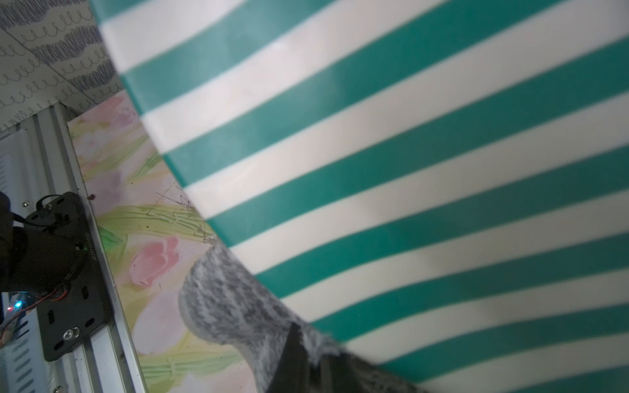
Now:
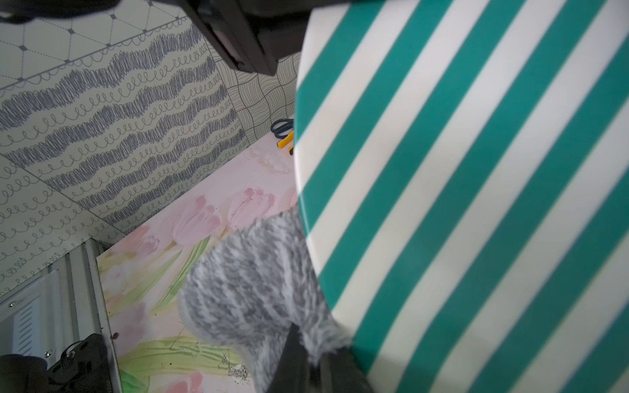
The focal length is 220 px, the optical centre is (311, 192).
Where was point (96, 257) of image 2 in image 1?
[67, 123]
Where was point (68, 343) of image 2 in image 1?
[43, 195]
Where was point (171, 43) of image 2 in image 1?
out of view
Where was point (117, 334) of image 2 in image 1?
[94, 196]
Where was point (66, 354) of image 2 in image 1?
[42, 204]
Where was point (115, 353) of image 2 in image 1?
[93, 212]
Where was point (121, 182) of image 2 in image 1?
[84, 36]
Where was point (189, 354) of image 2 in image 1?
[165, 221]
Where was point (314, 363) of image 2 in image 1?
on the gripper
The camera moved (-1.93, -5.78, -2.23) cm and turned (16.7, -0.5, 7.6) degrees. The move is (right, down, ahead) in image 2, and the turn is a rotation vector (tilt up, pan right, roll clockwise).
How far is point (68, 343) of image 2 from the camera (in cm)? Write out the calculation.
In image 1: (43, 195)
Lens distortion: small, but non-square pixels can throw off triangulation
Depth ≈ 33.5 cm
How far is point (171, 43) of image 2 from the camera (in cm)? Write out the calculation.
In image 1: out of view, so can't triangulate
Depth ≈ 40.2 cm
